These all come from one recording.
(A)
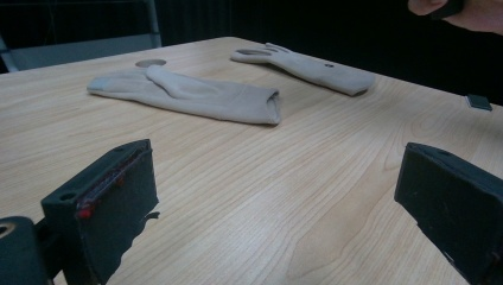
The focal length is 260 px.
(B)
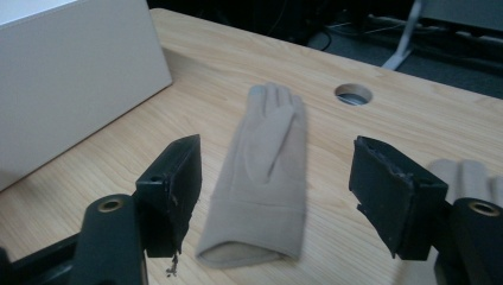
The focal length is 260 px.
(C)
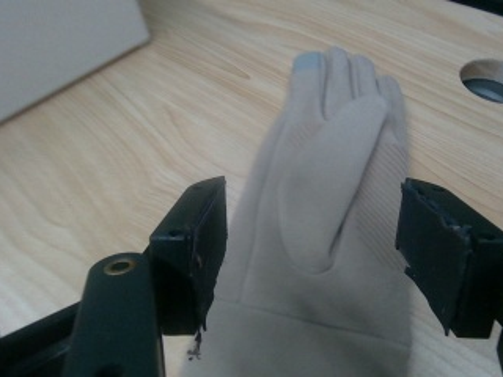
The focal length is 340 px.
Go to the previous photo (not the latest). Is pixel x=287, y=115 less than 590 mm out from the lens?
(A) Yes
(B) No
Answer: (A) Yes
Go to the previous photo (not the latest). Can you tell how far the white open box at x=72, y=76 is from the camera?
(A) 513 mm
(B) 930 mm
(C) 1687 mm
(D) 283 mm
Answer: (D) 283 mm
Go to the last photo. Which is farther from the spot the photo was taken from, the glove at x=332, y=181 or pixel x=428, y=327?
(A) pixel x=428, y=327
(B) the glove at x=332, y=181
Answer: (B) the glove at x=332, y=181
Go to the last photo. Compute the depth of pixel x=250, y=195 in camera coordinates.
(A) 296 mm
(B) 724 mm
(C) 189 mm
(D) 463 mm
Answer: (C) 189 mm
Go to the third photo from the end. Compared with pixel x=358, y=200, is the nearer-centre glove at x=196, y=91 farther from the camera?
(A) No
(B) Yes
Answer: (B) Yes
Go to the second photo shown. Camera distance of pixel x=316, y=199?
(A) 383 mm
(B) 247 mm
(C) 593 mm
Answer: (B) 247 mm
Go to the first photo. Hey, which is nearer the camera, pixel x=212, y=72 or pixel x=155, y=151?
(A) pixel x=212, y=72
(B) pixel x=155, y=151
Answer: (B) pixel x=155, y=151
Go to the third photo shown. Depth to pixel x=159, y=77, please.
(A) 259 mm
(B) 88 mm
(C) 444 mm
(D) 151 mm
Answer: (A) 259 mm
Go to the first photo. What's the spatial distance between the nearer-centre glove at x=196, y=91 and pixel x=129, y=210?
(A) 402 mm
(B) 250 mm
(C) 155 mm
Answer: (B) 250 mm
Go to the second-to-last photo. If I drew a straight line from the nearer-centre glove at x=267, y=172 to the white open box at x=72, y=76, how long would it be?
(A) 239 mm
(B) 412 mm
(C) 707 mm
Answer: (A) 239 mm
